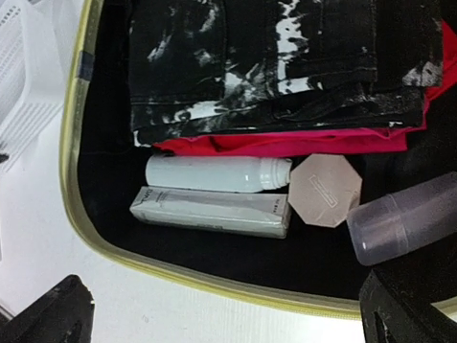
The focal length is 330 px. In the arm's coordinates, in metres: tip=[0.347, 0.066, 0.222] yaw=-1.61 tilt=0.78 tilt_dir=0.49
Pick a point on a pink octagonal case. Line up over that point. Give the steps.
Pink octagonal case: at (324, 188)
Spot straight below the gripper: (329, 229)
Error right in the picture: about -0.002 m
Error up in the picture: about 0.037 m
Picture right, in the arm's axes = (cos(yaw), sin(yaw)) = (cos(-1.61), sin(-1.61)) = (-0.039, -0.999)
Picture up, in the arm's axes = (-sin(yaw), cos(yaw)) = (0.999, -0.039)
Move = error right * picture right + error up * picture up = -0.002 * (-0.039, -0.999) + 0.037 * (0.999, -0.039) = (0.037, 0.001) m
Target = tip + move = (0.347, 0.066) + (0.037, 0.001) = (0.384, 0.067) m
Length of the move = sqrt(0.037^2 + 0.001^2) = 0.037 m
Lined up to begin with (within 0.02 m)? 0.037 >= 0.02, so no
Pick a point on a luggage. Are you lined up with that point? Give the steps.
Luggage: at (72, 130)
Spot straight below the gripper: (329, 229)
Error right in the picture: about -0.240 m
Error up in the picture: about 0.098 m
Picture right, in the arm's axes = (cos(yaw), sin(yaw)) = (cos(-1.61), sin(-1.61)) = (-0.039, -0.999)
Picture up, in the arm's axes = (-sin(yaw), cos(yaw)) = (0.999, -0.039)
Move = error right * picture right + error up * picture up = -0.240 * (-0.039, -0.999) + 0.098 * (0.999, -0.039) = (0.107, 0.236) m
Target = tip + move = (0.347, 0.066) + (0.107, 0.236) = (0.454, 0.302) m
Length of the move = sqrt(0.107^2 + 0.236^2) = 0.259 m
Lined up (within 0.02 m)? 0.259 >= 0.02, so no
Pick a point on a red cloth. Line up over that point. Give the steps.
Red cloth: at (309, 140)
Spot straight below the gripper: (329, 229)
Error right in the picture: about -0.010 m
Error up in the picture: about 0.076 m
Picture right, in the arm's axes = (cos(yaw), sin(yaw)) = (cos(-1.61), sin(-1.61)) = (-0.039, -0.999)
Picture up, in the arm's axes = (-sin(yaw), cos(yaw)) = (0.999, -0.039)
Move = error right * picture right + error up * picture up = -0.010 * (-0.039, -0.999) + 0.076 * (0.999, -0.039) = (0.076, 0.007) m
Target = tip + move = (0.347, 0.066) + (0.076, 0.007) = (0.423, 0.073) m
Length of the move = sqrt(0.076^2 + 0.007^2) = 0.076 m
Lined up to begin with (within 0.02 m)? 0.076 >= 0.02, so no
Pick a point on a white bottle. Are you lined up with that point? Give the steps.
White bottle: at (218, 172)
Spot straight below the gripper: (329, 229)
Error right in the picture: about -0.102 m
Error up in the picture: about 0.055 m
Picture right, in the arm's axes = (cos(yaw), sin(yaw)) = (cos(-1.61), sin(-1.61)) = (-0.039, -0.999)
Picture up, in the arm's axes = (-sin(yaw), cos(yaw)) = (0.999, -0.039)
Move = error right * picture right + error up * picture up = -0.102 * (-0.039, -0.999) + 0.055 * (0.999, -0.039) = (0.059, 0.100) m
Target = tip + move = (0.347, 0.066) + (0.059, 0.100) = (0.406, 0.166) m
Length of the move = sqrt(0.059^2 + 0.100^2) = 0.116 m
Lined up (within 0.02 m)? 0.116 >= 0.02, so no
